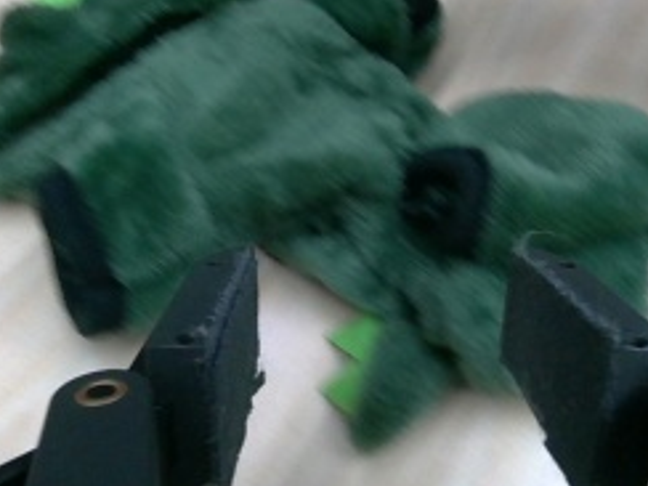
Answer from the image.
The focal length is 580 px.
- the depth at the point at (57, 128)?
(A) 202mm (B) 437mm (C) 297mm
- A
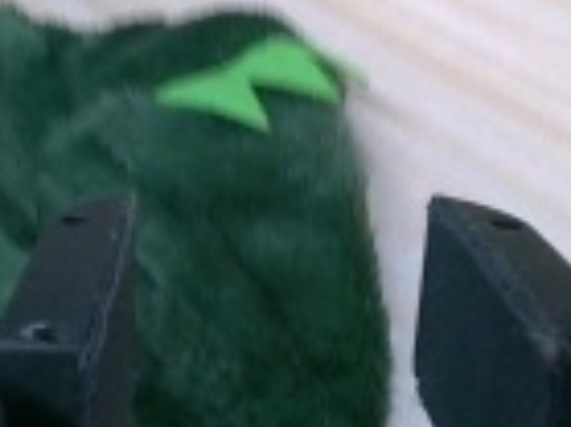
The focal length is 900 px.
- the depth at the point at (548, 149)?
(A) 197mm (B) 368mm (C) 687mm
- A
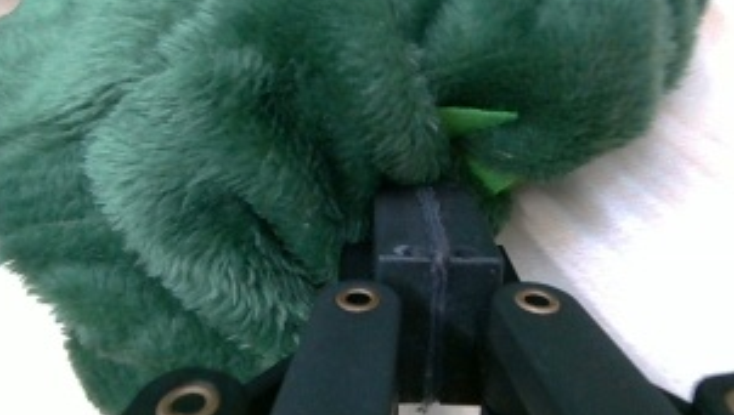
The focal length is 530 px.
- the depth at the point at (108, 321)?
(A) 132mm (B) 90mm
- B
